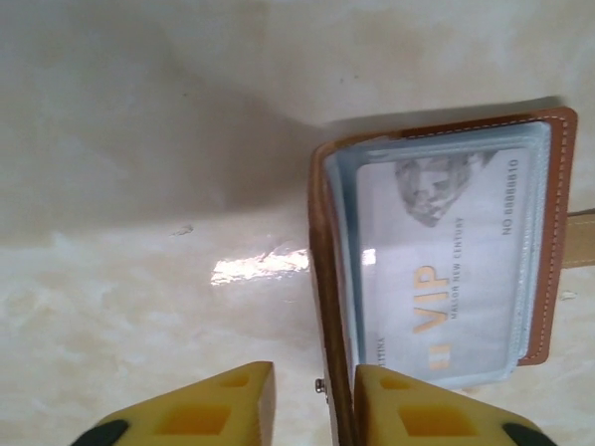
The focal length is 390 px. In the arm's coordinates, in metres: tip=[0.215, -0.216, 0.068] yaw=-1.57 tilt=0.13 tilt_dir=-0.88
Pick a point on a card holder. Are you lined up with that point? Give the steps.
Card holder: pixel (556, 237)
Going straight down, the gripper lands at: (299, 275)
Offset right in the picture ≈ 0.095 m
Offset up in the picture ≈ 0.015 m
Picture right, in the arm's axes = (cos(yaw), sin(yaw)) = (cos(-1.57), sin(-1.57)) = (0.001, -1.000)
Picture up, in the arm's axes = (-sin(yaw), cos(yaw)) = (1.000, 0.001)
Move = offset right × picture right + offset up × picture up = 0.095 × (0.001, -1.000) + 0.015 × (1.000, 0.001) = (0.015, -0.095) m
Goal = tip + move = (0.215, -0.216) + (0.015, -0.095) = (0.230, -0.311) m
Length of the move = √(0.015² + (-0.095)²) = 0.096 m
Lined up (within 0.02 m)? 0.096 ≥ 0.02, so no
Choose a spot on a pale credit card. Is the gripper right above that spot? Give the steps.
Pale credit card: pixel (448, 267)
Going straight down, the gripper lands at: (299, 275)
Offset right in the picture ≈ 0.050 m
Offset up in the picture ≈ 0.009 m
Picture right, in the arm's axes = (cos(yaw), sin(yaw)) = (cos(-1.57), sin(-1.57)) = (0.001, -1.000)
Picture up, in the arm's axes = (-sin(yaw), cos(yaw)) = (1.000, 0.001)
Move = offset right × picture right + offset up × picture up = 0.050 × (0.001, -1.000) + 0.009 × (1.000, 0.001) = (0.009, -0.050) m
Goal = tip + move = (0.215, -0.216) + (0.009, -0.050) = (0.224, -0.266) m
Length of the move = √(0.009² + (-0.050)²) = 0.051 m
Lined up (within 0.02 m)? 0.051 ≥ 0.02, so no
